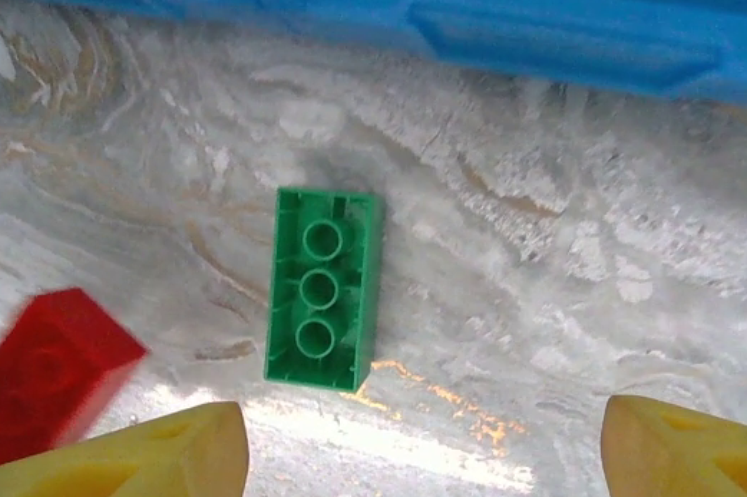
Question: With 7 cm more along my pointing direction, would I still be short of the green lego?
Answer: yes

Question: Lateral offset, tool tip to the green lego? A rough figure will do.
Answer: From here, 3 cm to the left.

